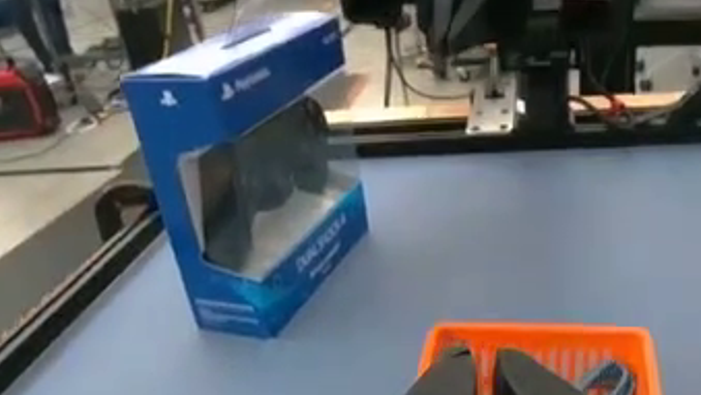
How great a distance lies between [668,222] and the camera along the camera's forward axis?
22.79 inches

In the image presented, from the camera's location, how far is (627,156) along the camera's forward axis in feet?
2.362

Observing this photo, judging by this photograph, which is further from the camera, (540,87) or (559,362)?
(540,87)

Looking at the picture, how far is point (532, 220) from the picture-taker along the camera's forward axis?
61.1cm

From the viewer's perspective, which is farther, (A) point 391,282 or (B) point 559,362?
(A) point 391,282

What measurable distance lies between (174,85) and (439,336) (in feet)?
0.705

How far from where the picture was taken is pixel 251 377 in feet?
1.504

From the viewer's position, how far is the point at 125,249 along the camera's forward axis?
0.638 meters

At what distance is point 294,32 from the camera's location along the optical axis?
0.495 m

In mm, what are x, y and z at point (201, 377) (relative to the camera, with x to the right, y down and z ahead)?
(-102, 125, 468)

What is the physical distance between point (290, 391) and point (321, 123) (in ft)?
0.703

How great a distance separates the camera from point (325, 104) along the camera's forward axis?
1.803 feet

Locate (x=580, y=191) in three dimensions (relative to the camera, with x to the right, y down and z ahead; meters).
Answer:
(0.231, -0.006, 0.654)

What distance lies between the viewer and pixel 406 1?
47.7 centimetres

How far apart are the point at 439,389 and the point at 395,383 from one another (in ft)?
1.175

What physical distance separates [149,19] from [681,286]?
4394 mm

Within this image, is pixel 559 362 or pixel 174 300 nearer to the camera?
pixel 559 362

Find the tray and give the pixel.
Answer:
[584, 367]
